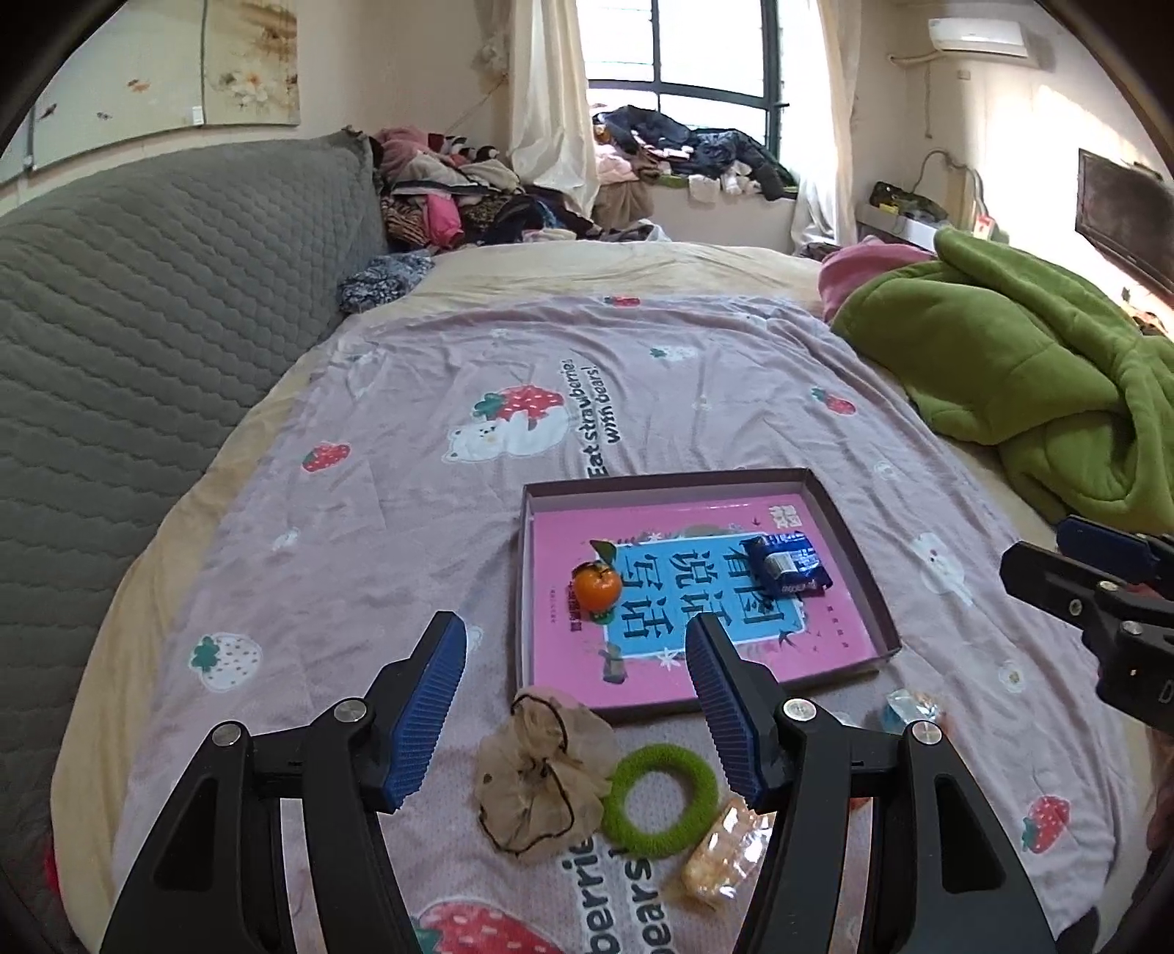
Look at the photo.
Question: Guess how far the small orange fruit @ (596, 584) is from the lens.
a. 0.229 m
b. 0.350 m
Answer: b. 0.350 m

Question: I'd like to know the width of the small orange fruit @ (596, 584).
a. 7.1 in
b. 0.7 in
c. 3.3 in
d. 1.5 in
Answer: d. 1.5 in

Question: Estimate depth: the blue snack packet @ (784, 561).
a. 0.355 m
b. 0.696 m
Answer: a. 0.355 m

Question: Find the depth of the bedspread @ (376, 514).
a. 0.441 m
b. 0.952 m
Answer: a. 0.441 m

